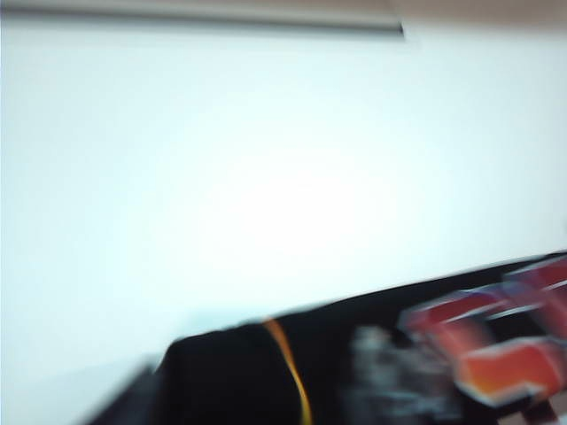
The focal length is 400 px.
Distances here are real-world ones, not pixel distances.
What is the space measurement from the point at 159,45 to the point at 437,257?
0.272 m

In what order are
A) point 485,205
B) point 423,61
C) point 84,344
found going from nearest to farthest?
1. point 84,344
2. point 485,205
3. point 423,61

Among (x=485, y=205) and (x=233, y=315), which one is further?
(x=485, y=205)

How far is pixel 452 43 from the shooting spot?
1.483 feet

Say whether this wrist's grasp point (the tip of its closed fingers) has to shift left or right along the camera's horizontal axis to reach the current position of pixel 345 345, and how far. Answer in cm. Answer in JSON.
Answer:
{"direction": "right", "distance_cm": 3.9}

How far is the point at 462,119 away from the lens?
1.264 feet

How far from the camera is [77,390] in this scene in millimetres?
193

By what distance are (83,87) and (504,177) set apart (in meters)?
0.347

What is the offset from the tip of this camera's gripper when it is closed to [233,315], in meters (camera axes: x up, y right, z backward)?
(-0.021, -0.024, -0.135)

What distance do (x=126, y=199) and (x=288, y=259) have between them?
10.8 centimetres

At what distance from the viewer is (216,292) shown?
0.770 feet

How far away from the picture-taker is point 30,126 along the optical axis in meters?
0.259

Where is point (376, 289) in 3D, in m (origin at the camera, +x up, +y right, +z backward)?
(-0.050, 0.056, -0.262)

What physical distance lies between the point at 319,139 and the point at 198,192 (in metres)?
0.110

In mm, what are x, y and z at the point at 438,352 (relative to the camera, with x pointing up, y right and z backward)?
(-68, 71, -196)

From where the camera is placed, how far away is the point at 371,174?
0.316 metres

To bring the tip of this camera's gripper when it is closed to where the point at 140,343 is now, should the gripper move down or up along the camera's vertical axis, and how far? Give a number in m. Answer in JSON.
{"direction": "down", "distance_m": 0.030}

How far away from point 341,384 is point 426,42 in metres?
0.378

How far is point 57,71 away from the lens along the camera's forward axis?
28.6cm

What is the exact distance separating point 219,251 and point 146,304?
0.052 m

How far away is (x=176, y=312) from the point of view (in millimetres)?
223

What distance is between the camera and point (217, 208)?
264 mm

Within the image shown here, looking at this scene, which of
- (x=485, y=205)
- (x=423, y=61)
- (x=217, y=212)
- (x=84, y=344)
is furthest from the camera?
(x=423, y=61)

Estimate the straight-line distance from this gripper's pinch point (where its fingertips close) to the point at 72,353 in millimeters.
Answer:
148

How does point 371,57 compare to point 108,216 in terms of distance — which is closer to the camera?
point 108,216

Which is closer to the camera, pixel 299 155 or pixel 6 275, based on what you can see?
pixel 6 275

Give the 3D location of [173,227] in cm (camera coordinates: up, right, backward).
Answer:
(-0.9, -7.3, -24.9)
